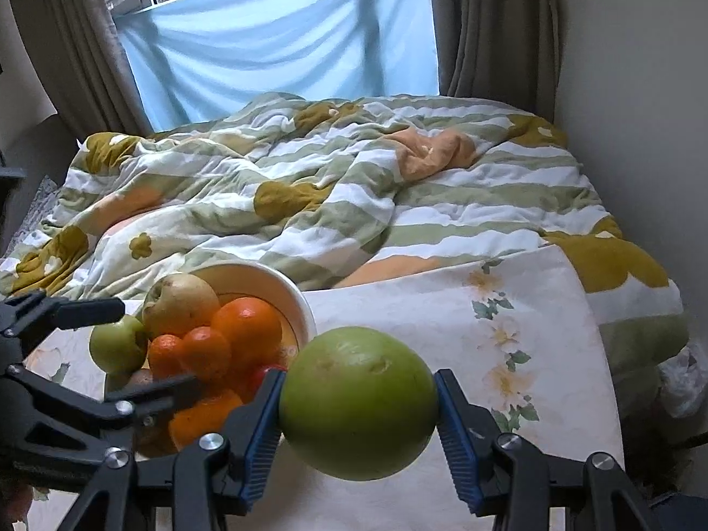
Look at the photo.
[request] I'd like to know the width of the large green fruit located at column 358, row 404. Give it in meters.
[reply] 0.048
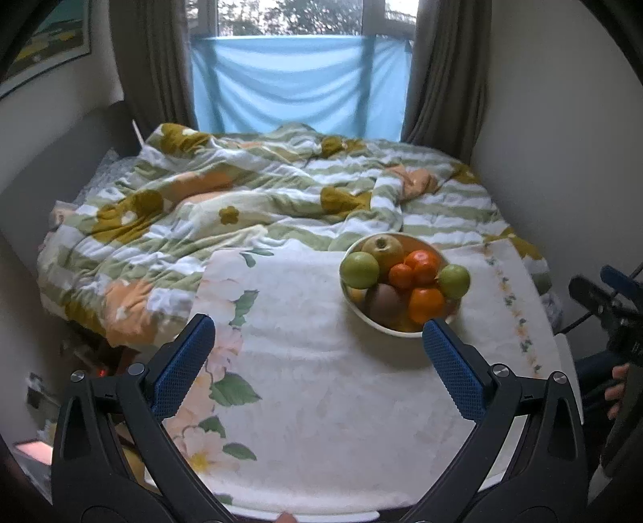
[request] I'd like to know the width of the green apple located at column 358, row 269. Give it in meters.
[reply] 0.055
